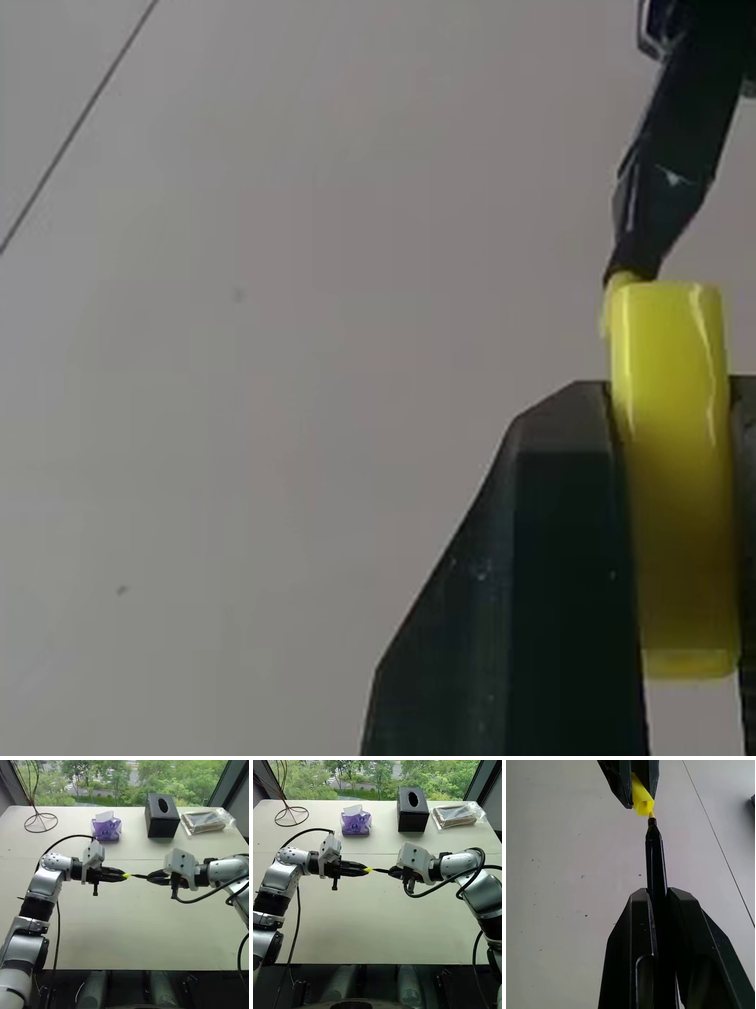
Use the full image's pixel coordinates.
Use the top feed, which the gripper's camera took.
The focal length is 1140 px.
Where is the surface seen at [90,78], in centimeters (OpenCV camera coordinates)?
(-8.3, -8.8, 34.7)

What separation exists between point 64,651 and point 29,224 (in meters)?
0.131

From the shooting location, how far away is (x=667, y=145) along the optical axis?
0.114 metres

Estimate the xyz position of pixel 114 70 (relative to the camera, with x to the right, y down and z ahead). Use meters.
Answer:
(-0.078, -0.092, 0.352)

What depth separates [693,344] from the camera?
92 mm

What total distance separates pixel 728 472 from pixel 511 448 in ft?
0.064

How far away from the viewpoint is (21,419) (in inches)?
9.95

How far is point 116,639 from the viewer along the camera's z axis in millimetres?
210

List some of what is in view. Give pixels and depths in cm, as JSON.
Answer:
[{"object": "small yellow cap", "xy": [671, 474], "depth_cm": 8.7}]

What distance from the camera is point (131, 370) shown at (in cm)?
25.8

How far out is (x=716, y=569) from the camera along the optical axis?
0.277 ft

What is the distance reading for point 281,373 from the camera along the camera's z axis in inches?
9.82

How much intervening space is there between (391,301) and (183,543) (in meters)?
0.072

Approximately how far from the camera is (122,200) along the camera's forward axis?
0.304 meters
